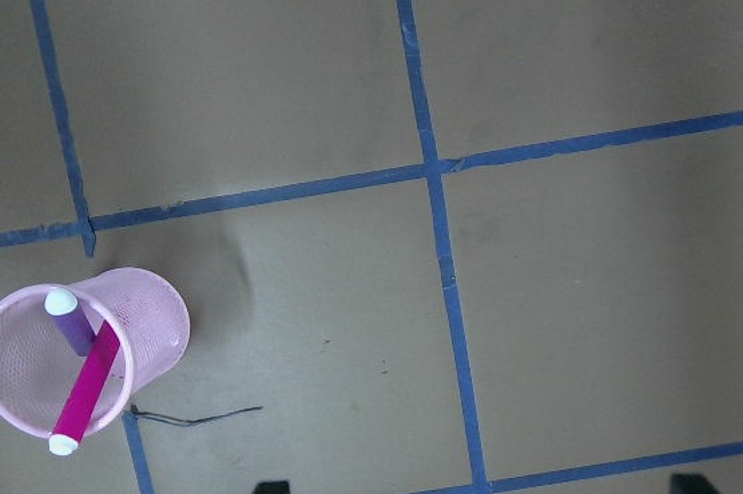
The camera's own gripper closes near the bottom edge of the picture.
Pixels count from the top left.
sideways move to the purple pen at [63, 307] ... left by 8.4 inches
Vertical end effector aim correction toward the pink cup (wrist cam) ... up
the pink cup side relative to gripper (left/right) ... left
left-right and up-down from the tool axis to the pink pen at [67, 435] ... left by 8.0 inches / down by 1.9 inches
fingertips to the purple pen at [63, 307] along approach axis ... 7.1 inches
